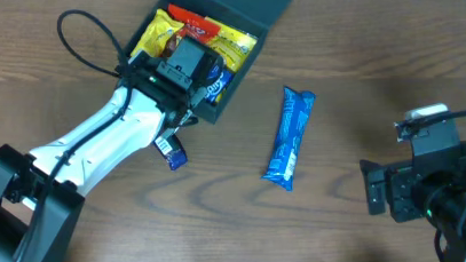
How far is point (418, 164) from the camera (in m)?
0.61
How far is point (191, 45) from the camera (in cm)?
67.4
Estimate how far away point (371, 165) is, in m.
0.63
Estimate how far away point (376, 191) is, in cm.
63.0
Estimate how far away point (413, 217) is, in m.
0.62
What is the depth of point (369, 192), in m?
0.63
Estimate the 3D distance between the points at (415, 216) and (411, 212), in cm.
0.8
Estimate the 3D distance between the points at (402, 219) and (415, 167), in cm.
6.5
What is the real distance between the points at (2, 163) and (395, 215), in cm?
44.6
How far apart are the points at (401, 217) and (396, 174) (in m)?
0.06
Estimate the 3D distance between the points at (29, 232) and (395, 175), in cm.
40.6
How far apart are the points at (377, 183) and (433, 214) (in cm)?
7.8
